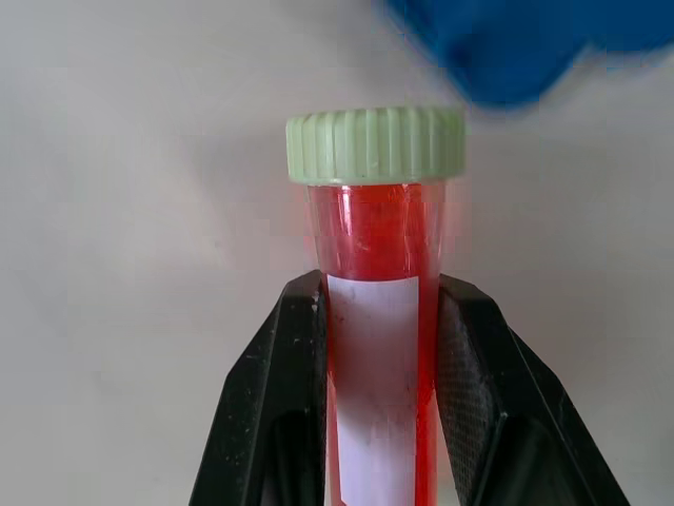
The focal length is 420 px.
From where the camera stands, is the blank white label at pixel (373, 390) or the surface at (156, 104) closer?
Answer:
the blank white label at pixel (373, 390)
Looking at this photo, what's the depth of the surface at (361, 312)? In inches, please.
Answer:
about 3.3in
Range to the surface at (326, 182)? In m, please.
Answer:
about 0.078m
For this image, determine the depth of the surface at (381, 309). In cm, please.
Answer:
about 8.2cm
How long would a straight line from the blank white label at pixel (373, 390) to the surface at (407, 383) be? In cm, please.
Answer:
about 0.7cm
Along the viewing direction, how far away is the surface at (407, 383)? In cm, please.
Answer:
about 8.6cm
